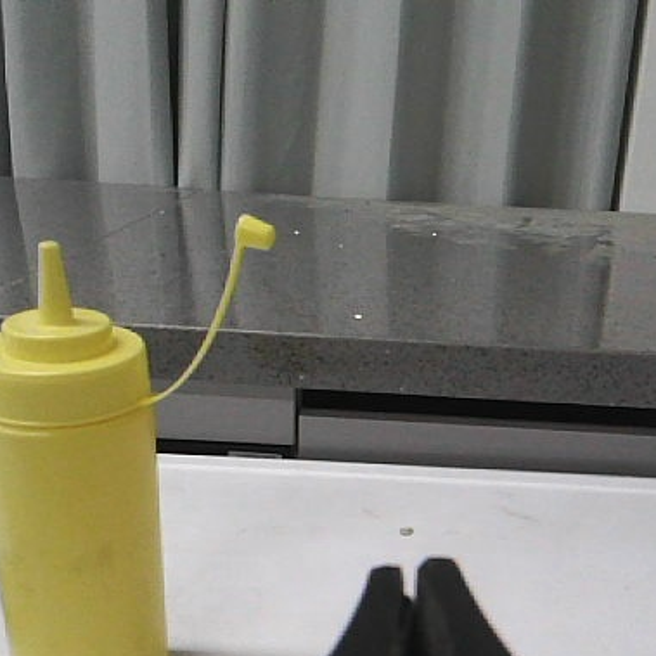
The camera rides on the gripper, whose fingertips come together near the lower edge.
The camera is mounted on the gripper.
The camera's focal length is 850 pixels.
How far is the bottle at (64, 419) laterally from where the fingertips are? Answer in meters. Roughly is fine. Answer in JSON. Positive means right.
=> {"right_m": -0.12}
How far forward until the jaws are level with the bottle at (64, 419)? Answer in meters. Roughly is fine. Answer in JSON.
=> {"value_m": 0.18}
